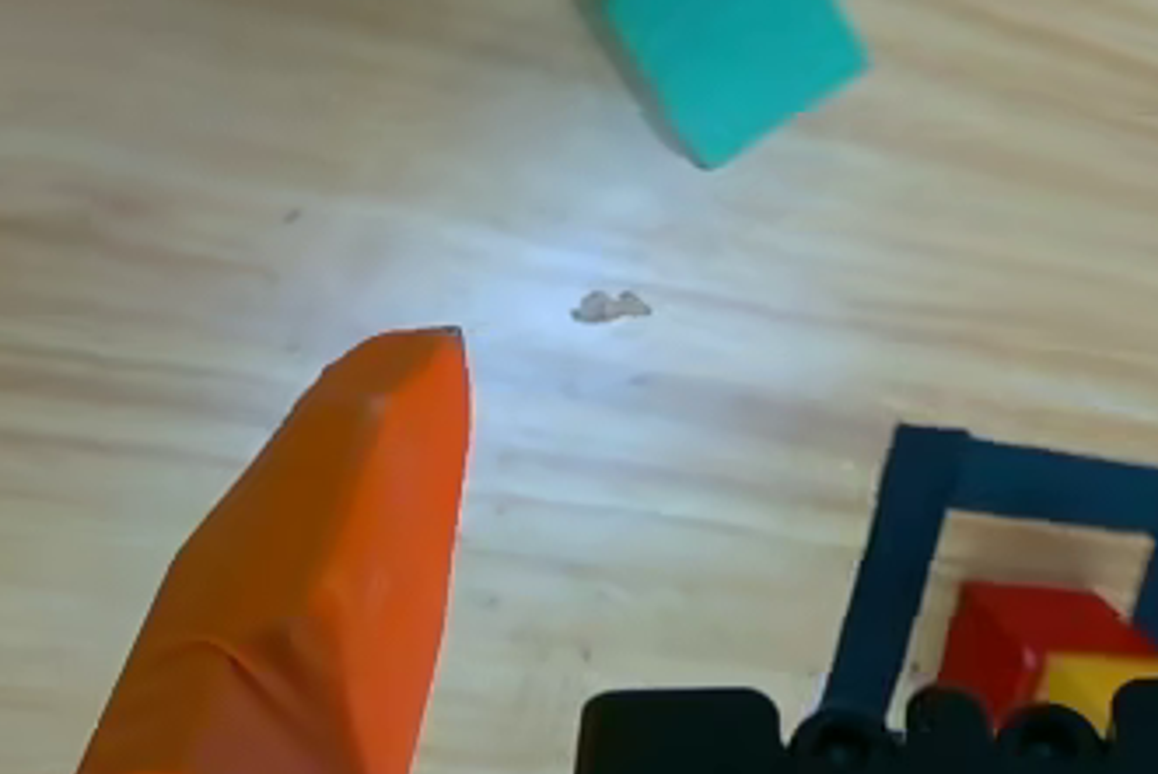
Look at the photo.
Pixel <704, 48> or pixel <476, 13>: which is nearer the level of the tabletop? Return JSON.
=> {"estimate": "pixel <476, 13>"}
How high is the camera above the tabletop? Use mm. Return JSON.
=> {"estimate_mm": 300}
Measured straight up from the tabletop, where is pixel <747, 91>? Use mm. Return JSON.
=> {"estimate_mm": 40}
